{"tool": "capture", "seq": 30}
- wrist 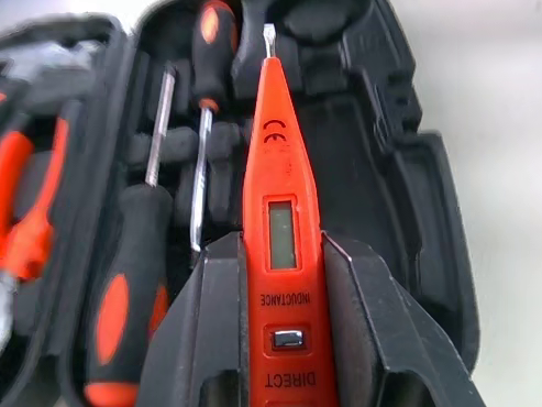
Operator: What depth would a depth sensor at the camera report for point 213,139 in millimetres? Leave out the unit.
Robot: 200
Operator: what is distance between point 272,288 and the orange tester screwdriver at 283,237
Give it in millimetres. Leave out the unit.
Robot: 12
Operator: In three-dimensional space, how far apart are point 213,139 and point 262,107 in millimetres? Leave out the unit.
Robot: 94
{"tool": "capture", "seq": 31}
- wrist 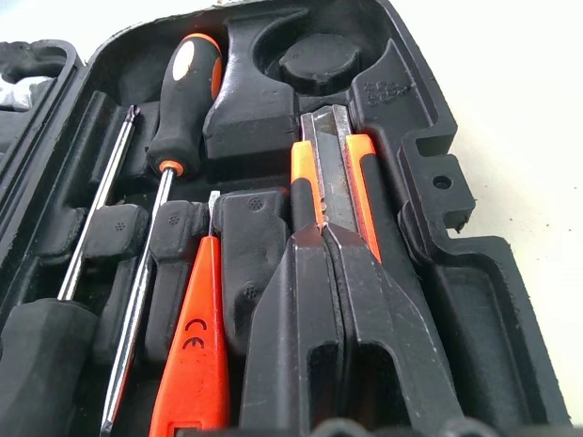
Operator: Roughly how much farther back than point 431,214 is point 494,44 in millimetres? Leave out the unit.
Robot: 78
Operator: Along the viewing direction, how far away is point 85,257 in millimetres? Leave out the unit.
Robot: 114
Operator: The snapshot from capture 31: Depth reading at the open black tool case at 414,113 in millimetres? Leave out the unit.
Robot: 124
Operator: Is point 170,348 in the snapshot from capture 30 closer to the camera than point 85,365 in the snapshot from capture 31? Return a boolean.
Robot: True
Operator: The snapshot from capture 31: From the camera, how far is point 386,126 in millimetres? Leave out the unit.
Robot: 123
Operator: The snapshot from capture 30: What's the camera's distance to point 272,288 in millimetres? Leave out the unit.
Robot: 84
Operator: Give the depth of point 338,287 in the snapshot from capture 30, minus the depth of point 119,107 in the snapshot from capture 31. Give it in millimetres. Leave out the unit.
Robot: -88
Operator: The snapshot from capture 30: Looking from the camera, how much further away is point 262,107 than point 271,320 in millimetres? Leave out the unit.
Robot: 28
